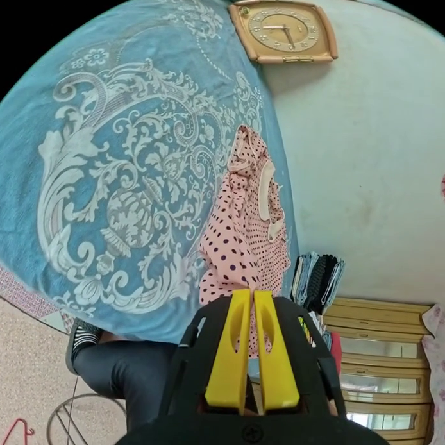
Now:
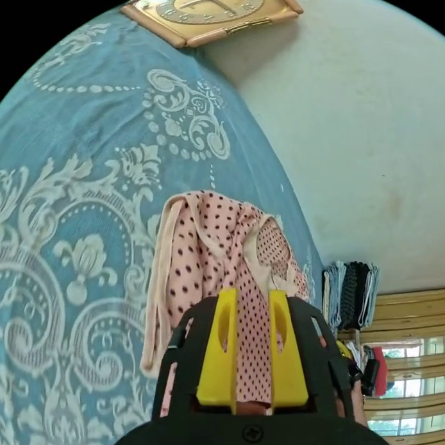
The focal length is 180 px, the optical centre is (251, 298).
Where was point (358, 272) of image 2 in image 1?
[327, 262]
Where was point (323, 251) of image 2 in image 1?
[302, 240]
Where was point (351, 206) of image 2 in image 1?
[330, 204]
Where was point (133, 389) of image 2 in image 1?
[203, 188]
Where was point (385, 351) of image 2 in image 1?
[341, 346]
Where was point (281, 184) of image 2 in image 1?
[283, 170]
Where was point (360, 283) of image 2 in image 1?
[328, 271]
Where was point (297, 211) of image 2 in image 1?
[289, 195]
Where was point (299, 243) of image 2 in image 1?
[285, 216]
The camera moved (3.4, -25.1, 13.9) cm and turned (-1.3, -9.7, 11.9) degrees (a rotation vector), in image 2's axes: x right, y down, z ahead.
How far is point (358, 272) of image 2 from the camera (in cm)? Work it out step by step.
Match in image 1: (327, 262)
Lens distortion: too large to triangulate
Depth by eye: about 93.4 cm
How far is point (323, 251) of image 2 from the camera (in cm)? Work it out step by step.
Match in image 1: (302, 240)
Lens distortion: too large to triangulate
Depth by eye: about 102.0 cm
